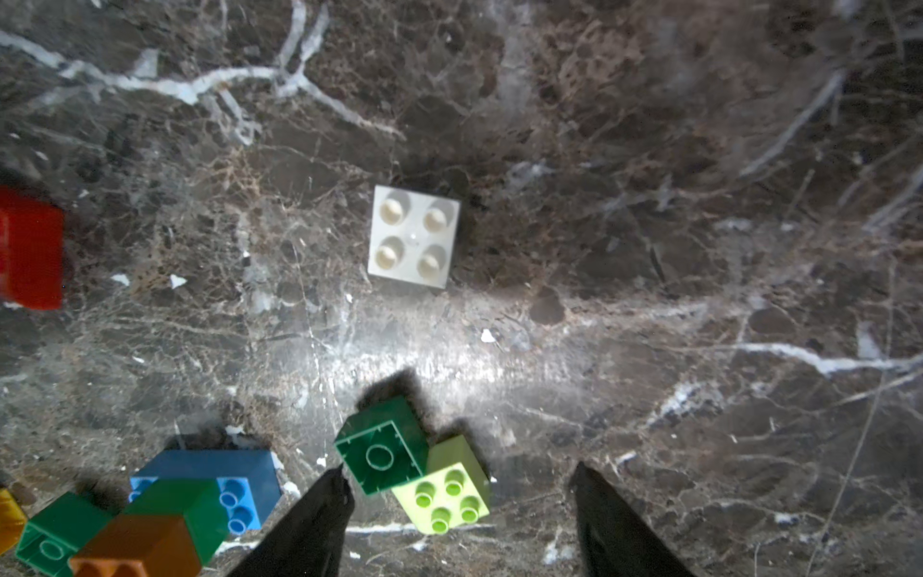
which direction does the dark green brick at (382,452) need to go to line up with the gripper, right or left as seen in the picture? right
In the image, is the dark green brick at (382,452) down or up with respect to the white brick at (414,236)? down
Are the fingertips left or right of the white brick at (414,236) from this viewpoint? right
